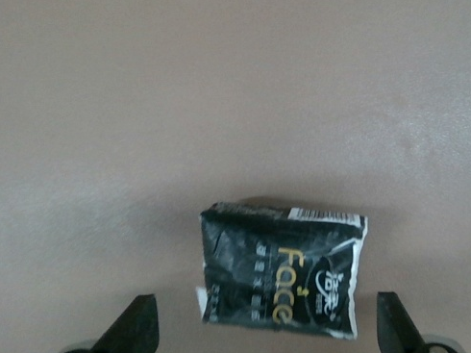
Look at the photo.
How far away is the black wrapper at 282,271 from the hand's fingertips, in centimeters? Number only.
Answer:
1.6
